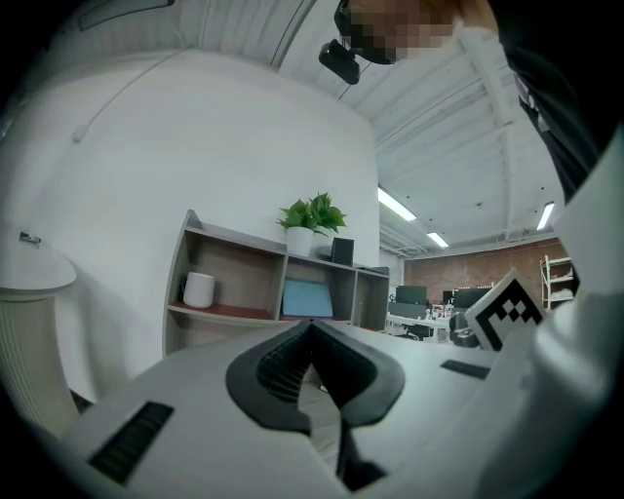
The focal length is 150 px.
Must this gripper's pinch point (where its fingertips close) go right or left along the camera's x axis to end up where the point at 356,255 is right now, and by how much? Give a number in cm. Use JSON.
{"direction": "right", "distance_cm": 24.2}

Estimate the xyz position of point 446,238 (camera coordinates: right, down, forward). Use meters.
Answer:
(4.026, -0.349, 3.458)

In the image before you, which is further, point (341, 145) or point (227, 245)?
point (341, 145)

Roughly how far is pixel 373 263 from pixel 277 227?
0.604 meters

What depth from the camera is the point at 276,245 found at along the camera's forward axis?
0.575m

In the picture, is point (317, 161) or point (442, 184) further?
point (442, 184)

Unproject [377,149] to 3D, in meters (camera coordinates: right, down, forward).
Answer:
(0.856, -1.284, 1.567)

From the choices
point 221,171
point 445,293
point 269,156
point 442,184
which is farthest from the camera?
point 445,293

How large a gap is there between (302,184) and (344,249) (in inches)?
14.61

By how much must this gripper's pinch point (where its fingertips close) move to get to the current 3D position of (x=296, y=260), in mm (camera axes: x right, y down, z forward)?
(-58, -14, 419)

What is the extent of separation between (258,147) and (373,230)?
798 millimetres

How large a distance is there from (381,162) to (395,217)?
5.494 feet

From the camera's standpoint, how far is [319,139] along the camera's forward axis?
784 mm

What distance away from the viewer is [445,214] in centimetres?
246.5

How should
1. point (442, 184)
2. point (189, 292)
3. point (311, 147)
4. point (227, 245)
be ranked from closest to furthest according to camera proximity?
1. point (189, 292)
2. point (227, 245)
3. point (311, 147)
4. point (442, 184)

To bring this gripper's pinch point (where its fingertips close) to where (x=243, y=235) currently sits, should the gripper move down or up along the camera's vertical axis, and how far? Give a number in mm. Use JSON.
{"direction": "up", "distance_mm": 108}

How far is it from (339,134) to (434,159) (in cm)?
155.1

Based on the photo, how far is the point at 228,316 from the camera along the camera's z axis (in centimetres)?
34.9

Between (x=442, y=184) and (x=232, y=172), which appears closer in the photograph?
(x=232, y=172)

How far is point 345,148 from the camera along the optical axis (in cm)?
88.9

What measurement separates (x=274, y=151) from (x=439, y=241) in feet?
13.857

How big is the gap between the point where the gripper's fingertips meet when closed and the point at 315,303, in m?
0.488

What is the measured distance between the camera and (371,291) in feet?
2.505

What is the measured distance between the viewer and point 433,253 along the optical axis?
4.219 meters

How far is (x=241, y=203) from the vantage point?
1.749 feet

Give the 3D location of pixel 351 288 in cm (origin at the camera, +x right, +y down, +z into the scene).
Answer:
(16.8, 16.1, 58.3)

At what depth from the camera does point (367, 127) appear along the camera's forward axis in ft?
3.710
